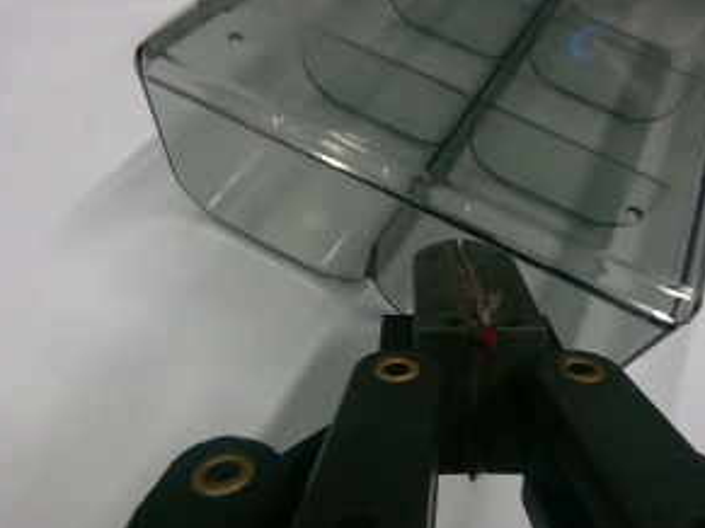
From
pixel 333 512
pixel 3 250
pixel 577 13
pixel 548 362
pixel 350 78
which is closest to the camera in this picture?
pixel 333 512

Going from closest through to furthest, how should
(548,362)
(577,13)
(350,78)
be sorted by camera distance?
(548,362), (350,78), (577,13)

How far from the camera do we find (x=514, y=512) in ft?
0.371

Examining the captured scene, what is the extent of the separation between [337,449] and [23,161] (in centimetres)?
14.7

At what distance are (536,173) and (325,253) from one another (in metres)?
0.080

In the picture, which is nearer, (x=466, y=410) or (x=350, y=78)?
(x=466, y=410)

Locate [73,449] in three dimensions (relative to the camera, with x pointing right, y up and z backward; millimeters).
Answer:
(-59, -39, -118)

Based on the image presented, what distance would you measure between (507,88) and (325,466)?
173mm

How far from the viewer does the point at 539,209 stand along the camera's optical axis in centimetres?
15.9

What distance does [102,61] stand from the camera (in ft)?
0.615

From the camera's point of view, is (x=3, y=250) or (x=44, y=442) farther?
(x=3, y=250)

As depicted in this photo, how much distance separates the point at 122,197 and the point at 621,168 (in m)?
0.159

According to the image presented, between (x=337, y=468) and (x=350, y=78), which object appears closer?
(x=337, y=468)

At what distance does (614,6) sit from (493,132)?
105mm

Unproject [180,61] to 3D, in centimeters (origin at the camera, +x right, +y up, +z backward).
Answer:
(-3.9, 4.6, -12.4)

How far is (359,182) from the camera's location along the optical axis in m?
0.105

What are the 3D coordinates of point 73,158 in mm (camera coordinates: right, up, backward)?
(-81, 31, -163)

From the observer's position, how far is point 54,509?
111mm

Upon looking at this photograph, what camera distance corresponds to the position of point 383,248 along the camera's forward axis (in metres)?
0.118

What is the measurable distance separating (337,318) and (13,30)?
157 millimetres

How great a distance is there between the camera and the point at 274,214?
13.3 cm

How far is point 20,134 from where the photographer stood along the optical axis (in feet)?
0.547

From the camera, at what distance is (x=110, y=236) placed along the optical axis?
0.487ft
